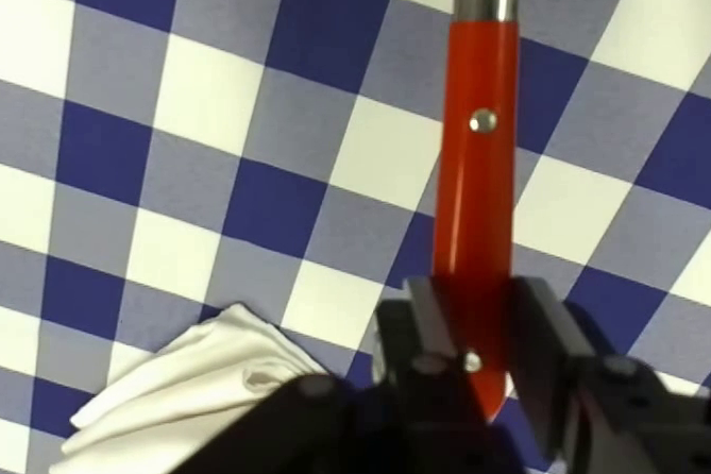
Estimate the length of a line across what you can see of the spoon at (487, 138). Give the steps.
Physical size ≈ 1.5 cm
Endpoints: (442, 136), (516, 140)
Size in the image = √((516 - 442)² + (140 - 136)²) = 74 px
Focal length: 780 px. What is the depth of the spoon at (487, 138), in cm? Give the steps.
Distance from the camera = focal length × physical size / size in the image = 780 × 1.5 / 74 = 15.8 cm
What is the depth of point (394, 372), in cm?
13.1
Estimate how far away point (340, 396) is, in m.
0.116
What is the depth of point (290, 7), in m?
0.307
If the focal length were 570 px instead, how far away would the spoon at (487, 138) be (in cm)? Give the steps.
Distance from the camera = focal length × physical size / size in the image = 570 × 1.5 / 74 = 11.6 cm
